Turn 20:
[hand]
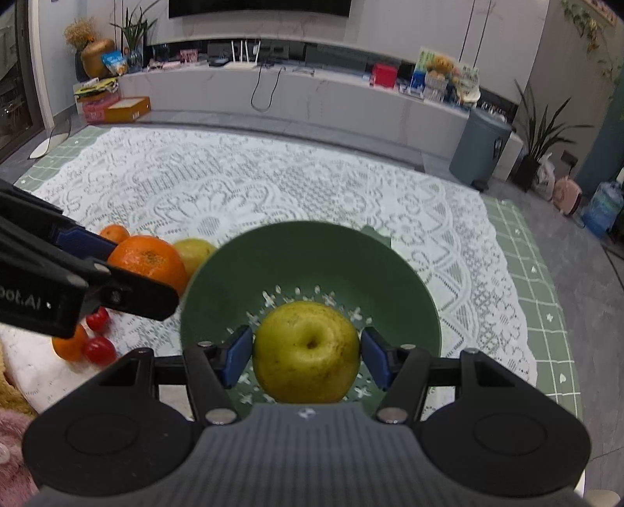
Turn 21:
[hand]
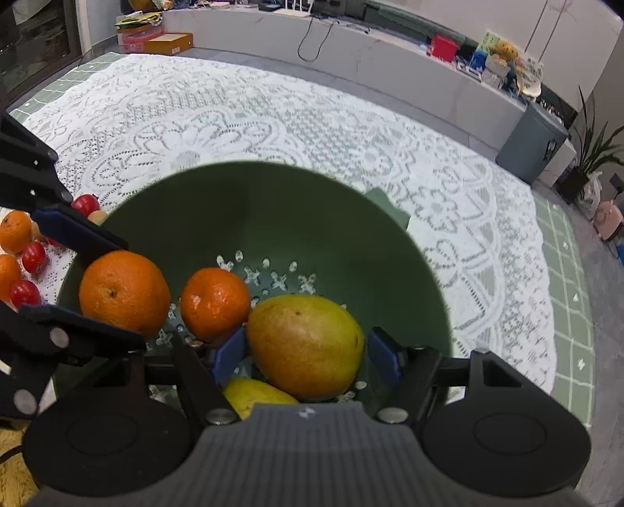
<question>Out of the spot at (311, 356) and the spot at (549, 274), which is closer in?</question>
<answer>The spot at (311, 356) is closer.</answer>
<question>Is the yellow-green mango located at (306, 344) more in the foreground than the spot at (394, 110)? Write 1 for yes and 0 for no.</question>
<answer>1</answer>
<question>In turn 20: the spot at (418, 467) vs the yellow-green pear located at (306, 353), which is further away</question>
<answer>The more distant is the yellow-green pear located at (306, 353).</answer>
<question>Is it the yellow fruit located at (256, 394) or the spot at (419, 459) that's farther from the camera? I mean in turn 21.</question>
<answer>Farther: the yellow fruit located at (256, 394)</answer>
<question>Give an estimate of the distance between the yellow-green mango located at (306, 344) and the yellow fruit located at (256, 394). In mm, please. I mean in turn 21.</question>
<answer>approx 32 mm</answer>
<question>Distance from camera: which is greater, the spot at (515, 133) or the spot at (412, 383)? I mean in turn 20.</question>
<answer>Probably the spot at (515, 133).</answer>
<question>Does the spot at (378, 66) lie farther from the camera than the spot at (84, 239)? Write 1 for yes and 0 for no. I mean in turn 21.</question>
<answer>1</answer>
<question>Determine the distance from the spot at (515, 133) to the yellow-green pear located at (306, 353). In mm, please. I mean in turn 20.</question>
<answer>My estimate is 2093 mm.</answer>
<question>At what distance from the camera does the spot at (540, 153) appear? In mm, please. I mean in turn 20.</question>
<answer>That's 1344 mm.</answer>
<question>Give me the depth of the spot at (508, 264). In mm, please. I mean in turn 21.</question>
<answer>Estimated at 275 mm.</answer>
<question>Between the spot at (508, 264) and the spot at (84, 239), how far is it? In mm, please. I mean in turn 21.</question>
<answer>372 mm or so.</answer>
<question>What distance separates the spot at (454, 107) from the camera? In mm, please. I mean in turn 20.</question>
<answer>The camera is 1394 mm from the spot at (454, 107).</answer>
